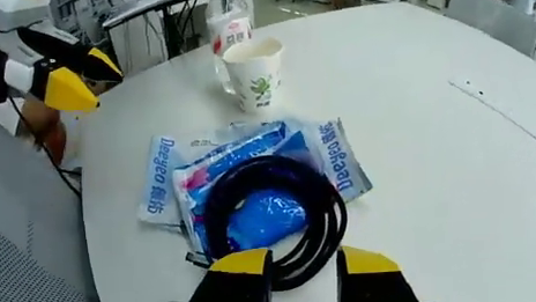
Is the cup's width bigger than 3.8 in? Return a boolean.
false

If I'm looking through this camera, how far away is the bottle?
The bottle sits about 10.6 in away.

